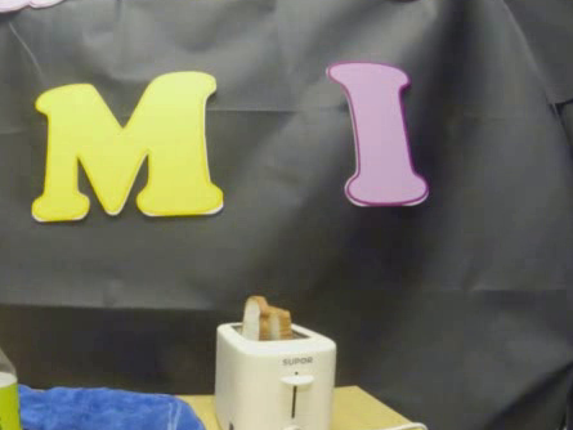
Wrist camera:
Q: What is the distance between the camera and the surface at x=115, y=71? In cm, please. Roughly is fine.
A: 74
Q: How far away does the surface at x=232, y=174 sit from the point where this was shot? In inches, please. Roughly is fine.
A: 27
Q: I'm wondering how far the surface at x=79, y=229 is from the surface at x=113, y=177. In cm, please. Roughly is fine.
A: 12
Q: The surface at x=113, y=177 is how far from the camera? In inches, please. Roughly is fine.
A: 27
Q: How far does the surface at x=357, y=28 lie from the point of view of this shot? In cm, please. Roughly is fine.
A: 78
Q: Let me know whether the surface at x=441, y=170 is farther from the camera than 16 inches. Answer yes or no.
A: Yes
